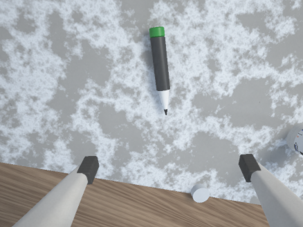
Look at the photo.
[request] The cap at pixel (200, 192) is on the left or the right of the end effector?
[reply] right
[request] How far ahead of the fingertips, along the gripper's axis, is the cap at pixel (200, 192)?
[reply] 9.9 centimeters
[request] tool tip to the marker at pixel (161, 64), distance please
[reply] 12.2 centimeters
